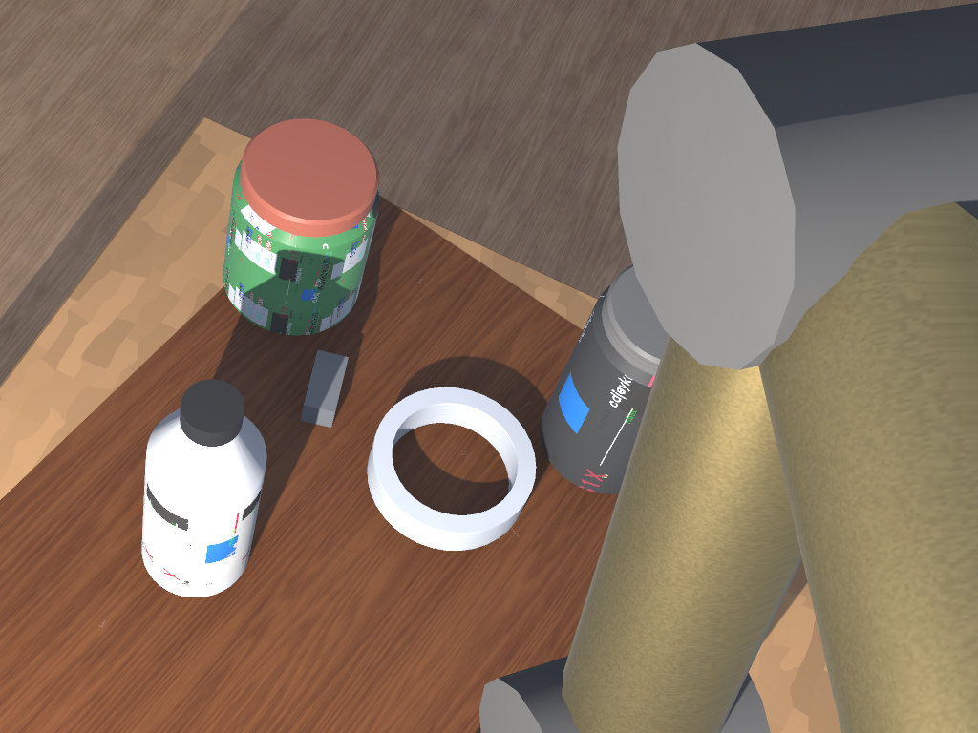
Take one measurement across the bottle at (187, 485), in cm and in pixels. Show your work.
Real span ≈ 5.8 cm
Edge pixels: (145, 480), (260, 496)
Span in the image = √((260 − 145)² + (496 − 480)²) = 116 px
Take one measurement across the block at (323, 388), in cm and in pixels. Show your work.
Real span ≈ 4.4 cm
Edge pixels: (315, 423), (333, 353)
Span in the image = √((333 − 315)² + (423 − 353)²) = 72 px
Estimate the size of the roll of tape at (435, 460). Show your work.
Real span ≈ 9.7 cm
Edge pixels: (376, 431), (524, 505)
Span in the image = √((524 − 376)² + (505 − 431)²) = 165 px
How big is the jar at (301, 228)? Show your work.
Real span ≈ 13.3 cm
Edge pixels: (289, 334), (315, 119)
Span in the image = √((315 − 289)² + (334 − 119)²) = 217 px
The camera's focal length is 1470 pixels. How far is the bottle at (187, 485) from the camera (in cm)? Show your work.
Distance = focal length × real span ÷ span in the image = 1470 × 5.8 ÷ 116 = 73.5 cm
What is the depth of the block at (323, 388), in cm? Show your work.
Distance = focal length × real span ÷ span in the image = 1470 × 4.4 ÷ 72 = 89.8 cm
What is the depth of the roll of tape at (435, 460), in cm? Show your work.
Distance = focal length × real span ÷ span in the image = 1470 × 9.7 ÷ 165 = 86.4 cm
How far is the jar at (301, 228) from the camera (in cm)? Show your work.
Distance = focal length × real span ÷ span in the image = 1470 × 13.3 ÷ 217 = 90.1 cm
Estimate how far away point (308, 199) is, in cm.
83.2
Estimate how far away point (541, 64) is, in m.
2.290
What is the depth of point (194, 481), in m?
0.715
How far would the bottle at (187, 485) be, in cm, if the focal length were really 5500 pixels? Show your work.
Distance = focal length × real span ÷ span in the image = 5500 × 5.8 ÷ 116 = 275.0 cm
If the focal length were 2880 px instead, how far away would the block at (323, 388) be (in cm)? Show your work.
Distance = focal length × real span ÷ span in the image = 2880 × 4.4 ÷ 72 = 176.0 cm
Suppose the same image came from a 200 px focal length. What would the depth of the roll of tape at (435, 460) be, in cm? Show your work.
Distance = focal length × real span ÷ span in the image = 200 × 9.7 ÷ 165 = 11.8 cm
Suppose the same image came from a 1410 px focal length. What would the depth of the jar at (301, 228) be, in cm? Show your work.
Distance = focal length × real span ÷ span in the image = 1410 × 13.3 ÷ 217 = 86.4 cm
